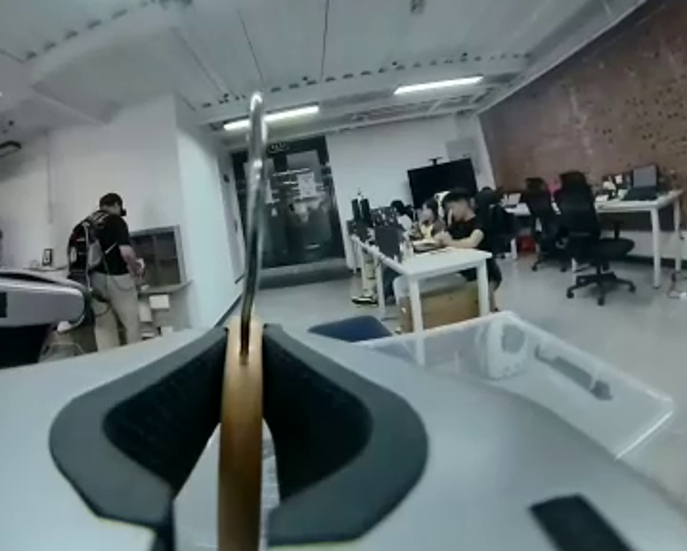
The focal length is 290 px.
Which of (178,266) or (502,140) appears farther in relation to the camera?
(502,140)

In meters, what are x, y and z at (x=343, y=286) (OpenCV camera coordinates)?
(0.003, 0.163, 4.645)

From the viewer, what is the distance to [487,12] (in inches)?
86.37

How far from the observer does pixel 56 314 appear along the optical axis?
0.154 m

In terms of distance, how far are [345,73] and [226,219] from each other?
2.696 meters

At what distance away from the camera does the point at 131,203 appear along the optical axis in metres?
2.469

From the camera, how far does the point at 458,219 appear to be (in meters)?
2.566

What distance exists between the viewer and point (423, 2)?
189.5 centimetres

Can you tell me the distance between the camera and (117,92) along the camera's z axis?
6.486 feet

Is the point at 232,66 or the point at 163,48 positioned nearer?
the point at 163,48

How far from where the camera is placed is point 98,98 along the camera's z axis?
193.4 centimetres

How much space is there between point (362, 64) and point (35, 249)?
4824 mm

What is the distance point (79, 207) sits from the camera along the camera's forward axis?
2.363 meters

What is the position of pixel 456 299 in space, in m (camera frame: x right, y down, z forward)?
(0.802, 0.187, 2.169)

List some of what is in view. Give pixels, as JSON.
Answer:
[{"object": "container", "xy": [542, 374]}, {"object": "hanger", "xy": [240, 467]}]

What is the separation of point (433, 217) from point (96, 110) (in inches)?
163.52

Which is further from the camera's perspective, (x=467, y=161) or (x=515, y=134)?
(x=467, y=161)

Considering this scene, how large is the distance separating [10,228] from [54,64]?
109.77 inches
